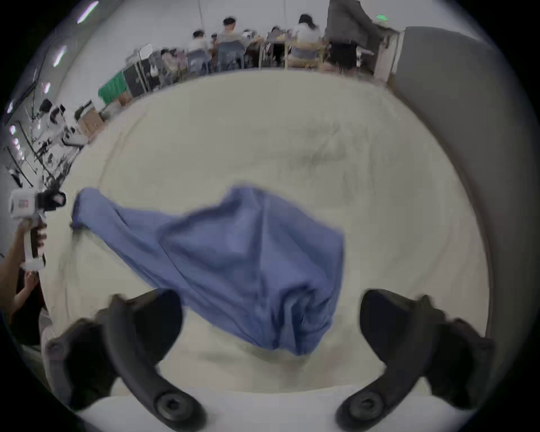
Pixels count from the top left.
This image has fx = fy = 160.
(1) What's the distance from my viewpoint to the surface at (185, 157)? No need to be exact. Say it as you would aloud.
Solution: twenty-nine centimetres
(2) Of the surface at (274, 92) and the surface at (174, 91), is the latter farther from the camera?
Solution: yes
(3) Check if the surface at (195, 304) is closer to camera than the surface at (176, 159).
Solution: yes
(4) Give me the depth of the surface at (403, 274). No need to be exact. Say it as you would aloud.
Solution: sixteen centimetres
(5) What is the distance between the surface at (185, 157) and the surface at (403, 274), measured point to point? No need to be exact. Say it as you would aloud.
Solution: forty-three centimetres
